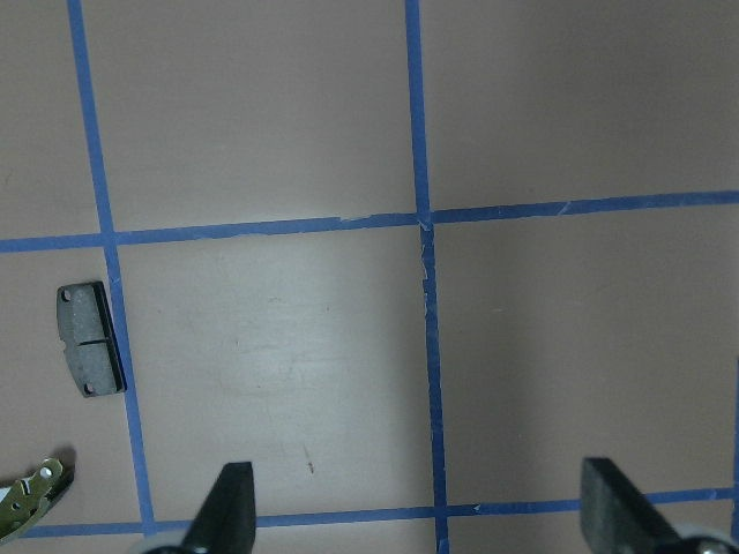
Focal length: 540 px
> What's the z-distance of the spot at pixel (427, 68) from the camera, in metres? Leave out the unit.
0.386
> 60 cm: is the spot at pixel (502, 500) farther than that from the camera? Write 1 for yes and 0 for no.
0
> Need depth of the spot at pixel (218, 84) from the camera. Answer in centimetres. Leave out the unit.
38.9
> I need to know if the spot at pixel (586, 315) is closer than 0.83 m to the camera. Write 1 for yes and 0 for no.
1
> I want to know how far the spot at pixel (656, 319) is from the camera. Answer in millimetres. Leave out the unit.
411
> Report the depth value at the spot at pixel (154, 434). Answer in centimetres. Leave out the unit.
43.1
